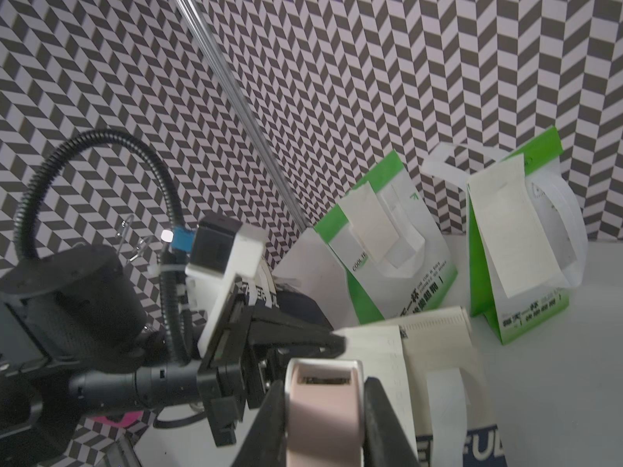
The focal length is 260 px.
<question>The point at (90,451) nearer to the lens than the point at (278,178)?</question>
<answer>Yes.</answer>
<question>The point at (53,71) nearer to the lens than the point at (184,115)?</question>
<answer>Yes.</answer>
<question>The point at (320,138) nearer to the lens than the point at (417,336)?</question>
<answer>No.</answer>
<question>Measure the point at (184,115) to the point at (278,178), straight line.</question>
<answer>29.8 centimeters.</answer>
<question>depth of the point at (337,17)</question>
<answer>47.3 centimeters.</answer>
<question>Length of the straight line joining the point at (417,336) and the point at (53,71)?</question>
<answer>71.0 centimeters.</answer>
